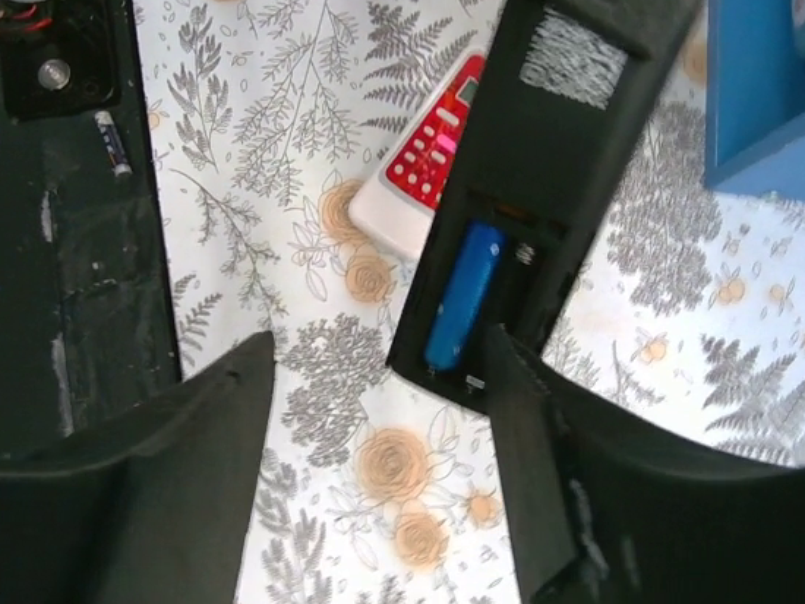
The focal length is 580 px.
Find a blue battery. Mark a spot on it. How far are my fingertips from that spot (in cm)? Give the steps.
Where the fingertips would meet: at (380, 345), depth ≈ 14.9 cm
Blue battery: at (483, 242), depth ≈ 14.2 cm
Ahead = object depth - fingertip depth = 14.2 - 14.9 = -0.7 cm
Right of the fingertips ≈ 2.6 cm
Down from the fingertips ≈ -2.6 cm
Distance = √(ahead² + right² + down²) = √((-0.7)² + 2.6² + (-2.6)²) = 3.7 cm
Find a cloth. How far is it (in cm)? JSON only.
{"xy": [299, 31], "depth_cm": 36.1}
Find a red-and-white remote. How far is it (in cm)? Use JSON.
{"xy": [392, 206], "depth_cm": 32.6}
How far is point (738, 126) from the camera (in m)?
0.335
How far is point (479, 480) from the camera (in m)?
0.317
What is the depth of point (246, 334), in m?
0.331
